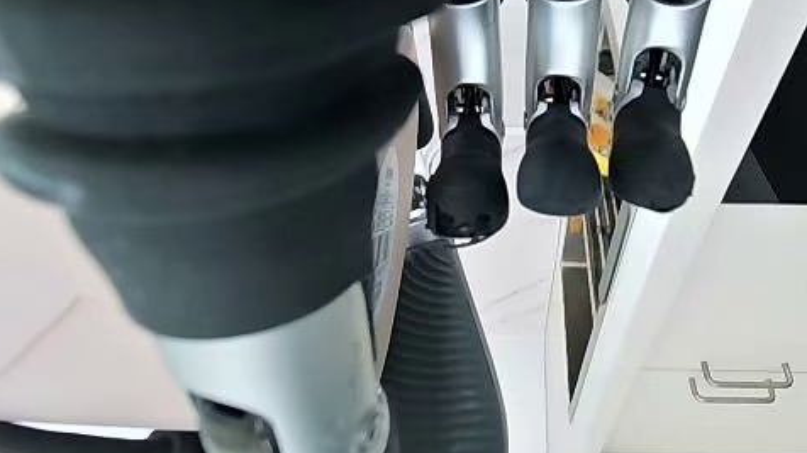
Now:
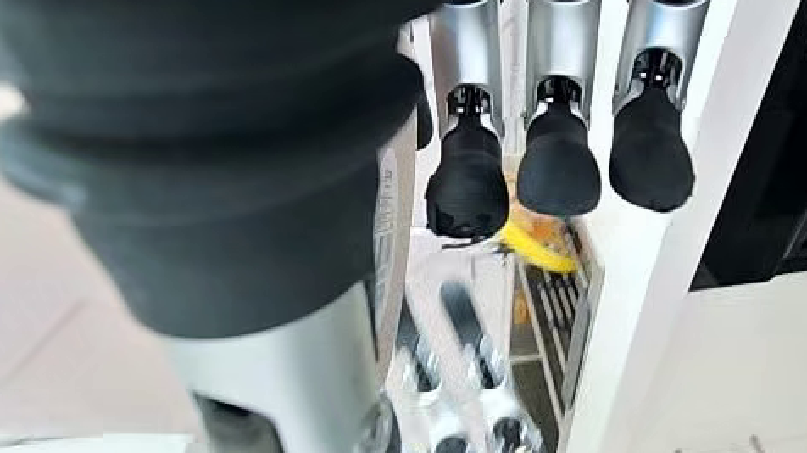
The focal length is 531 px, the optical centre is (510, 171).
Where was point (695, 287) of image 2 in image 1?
[730, 199]
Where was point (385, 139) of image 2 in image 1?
on the gripper
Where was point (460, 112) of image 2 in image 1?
on the gripper
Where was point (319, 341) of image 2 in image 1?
on the gripper
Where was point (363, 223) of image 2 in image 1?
on the gripper
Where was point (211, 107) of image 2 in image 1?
on the gripper
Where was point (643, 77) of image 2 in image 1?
on the gripper
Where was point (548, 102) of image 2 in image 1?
on the gripper
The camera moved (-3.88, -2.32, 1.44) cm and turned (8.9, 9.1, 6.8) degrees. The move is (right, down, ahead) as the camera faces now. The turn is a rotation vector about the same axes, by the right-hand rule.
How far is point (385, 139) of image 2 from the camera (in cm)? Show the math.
Same point in image 1: it moves with the camera, so can't triangulate
Estimated depth ≈ 6.2 cm
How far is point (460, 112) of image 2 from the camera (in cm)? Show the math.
Same point in image 1: it moves with the camera, so can't triangulate
Estimated depth ≈ 13.9 cm
